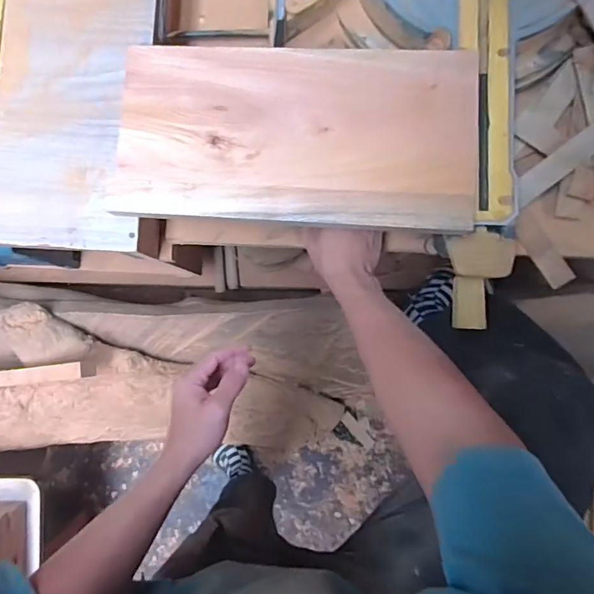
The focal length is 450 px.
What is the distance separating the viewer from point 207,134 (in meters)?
0.528

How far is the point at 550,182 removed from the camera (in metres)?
0.671

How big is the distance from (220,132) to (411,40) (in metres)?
0.291

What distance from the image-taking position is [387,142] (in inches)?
21.25

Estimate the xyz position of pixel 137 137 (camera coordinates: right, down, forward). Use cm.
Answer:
(-19.8, -19.7, 52.1)

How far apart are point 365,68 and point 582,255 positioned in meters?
0.399

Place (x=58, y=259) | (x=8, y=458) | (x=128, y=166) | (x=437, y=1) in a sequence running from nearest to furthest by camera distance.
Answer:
1. (x=128, y=166)
2. (x=437, y=1)
3. (x=58, y=259)
4. (x=8, y=458)

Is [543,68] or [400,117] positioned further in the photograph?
[543,68]

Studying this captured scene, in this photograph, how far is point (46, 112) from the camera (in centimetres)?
54.7

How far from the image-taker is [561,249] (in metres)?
0.692

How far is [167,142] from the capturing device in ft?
1.724

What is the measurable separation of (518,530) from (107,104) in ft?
1.981

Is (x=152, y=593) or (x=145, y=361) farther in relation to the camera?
(x=145, y=361)

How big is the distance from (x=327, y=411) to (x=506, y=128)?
3.246 feet

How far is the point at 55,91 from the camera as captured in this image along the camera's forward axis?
0.547m

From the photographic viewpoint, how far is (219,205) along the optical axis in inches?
20.91

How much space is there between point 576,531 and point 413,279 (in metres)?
0.976

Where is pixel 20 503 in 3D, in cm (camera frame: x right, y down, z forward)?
(-62.4, 46.3, 96.4)

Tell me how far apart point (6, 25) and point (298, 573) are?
74.1 cm

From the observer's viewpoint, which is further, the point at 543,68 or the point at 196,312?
the point at 196,312

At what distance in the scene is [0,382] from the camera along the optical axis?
3.310 feet

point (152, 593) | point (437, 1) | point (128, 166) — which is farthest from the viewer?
point (437, 1)

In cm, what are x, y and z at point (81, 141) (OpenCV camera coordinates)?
(-28.5, -20.5, 54.7)
